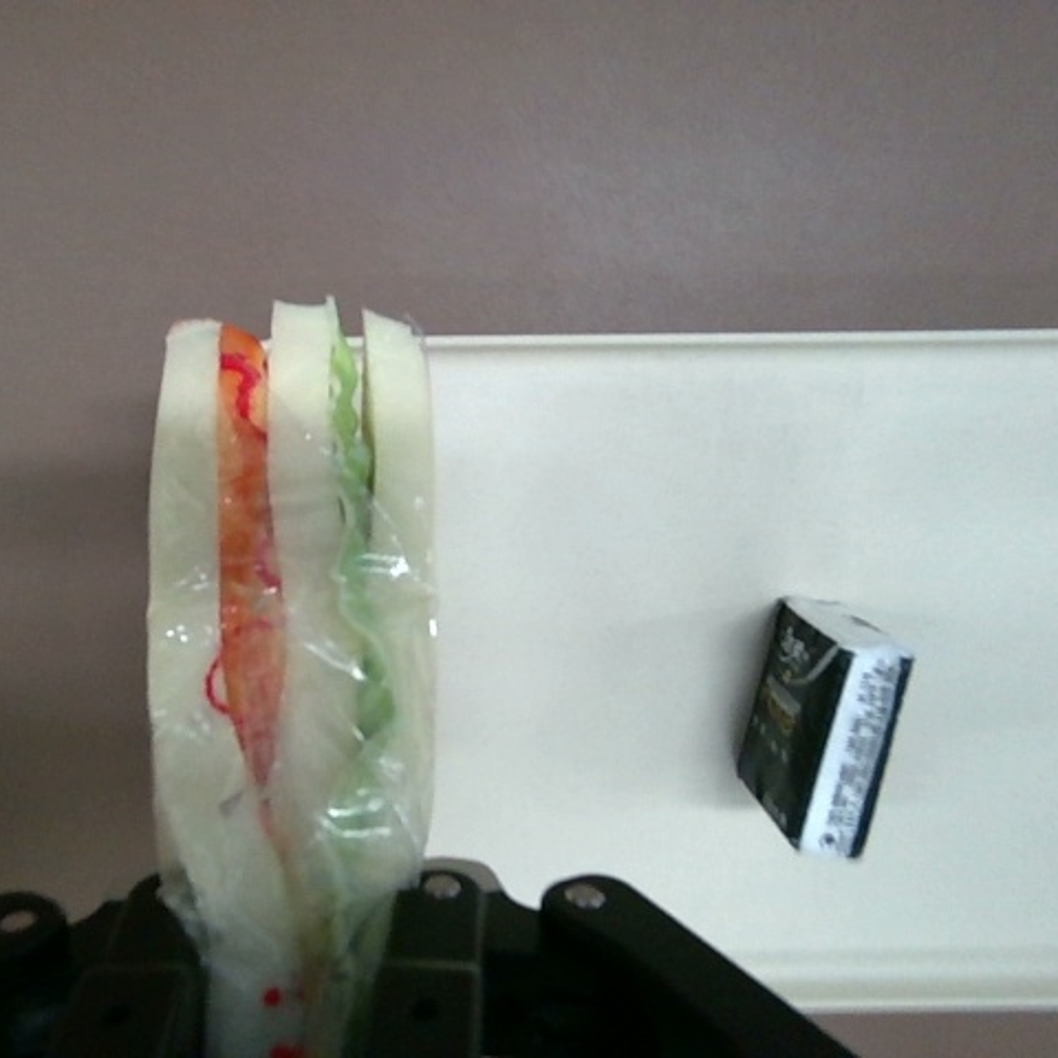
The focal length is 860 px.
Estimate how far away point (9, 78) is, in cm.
28.4
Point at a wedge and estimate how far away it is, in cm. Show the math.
Position in the image: (289, 638)
Opposite edges: (148, 682), (434, 675)
Size in pixels = √((434 - 148)² + (682 - 675)²) = 286 px
True size ≈ 3.7 cm
Depth = focal length × true size / size in pixels = 860 × 3.7 / 286 = 11.1 cm
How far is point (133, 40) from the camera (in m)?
0.282
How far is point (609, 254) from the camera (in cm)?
29.5
